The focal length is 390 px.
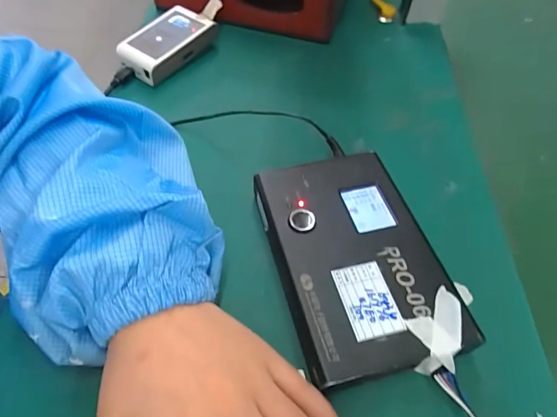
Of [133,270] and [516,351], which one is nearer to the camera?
[133,270]

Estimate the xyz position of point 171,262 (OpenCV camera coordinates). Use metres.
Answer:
(-0.060, 0.030, 0.218)

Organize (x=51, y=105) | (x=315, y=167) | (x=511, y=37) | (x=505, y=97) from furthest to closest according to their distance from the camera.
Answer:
(x=505, y=97)
(x=511, y=37)
(x=315, y=167)
(x=51, y=105)

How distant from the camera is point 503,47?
58.5 centimetres

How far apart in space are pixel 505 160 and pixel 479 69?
0.161 metres

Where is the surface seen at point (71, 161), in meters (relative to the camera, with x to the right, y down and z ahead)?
(-0.122, -0.028, 0.229)

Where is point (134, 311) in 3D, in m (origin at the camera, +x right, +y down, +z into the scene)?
(-0.074, 0.053, 0.200)

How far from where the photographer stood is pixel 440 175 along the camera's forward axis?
337 mm

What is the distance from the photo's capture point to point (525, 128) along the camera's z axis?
642mm

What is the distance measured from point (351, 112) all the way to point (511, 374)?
24.7 centimetres

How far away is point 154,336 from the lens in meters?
0.196

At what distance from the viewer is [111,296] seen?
0.656 feet

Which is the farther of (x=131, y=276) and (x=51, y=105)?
(x=51, y=105)

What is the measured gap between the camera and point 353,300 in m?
0.237

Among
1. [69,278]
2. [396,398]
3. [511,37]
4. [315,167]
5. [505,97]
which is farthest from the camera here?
[505,97]

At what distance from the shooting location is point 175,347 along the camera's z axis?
0.634 feet

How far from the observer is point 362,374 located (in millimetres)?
212

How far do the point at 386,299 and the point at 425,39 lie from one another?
0.341m

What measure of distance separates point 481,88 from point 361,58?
1.006 ft

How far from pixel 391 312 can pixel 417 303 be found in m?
0.018

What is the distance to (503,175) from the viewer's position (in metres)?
0.678

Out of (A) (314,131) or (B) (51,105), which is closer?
(B) (51,105)

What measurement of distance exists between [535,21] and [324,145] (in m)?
0.432
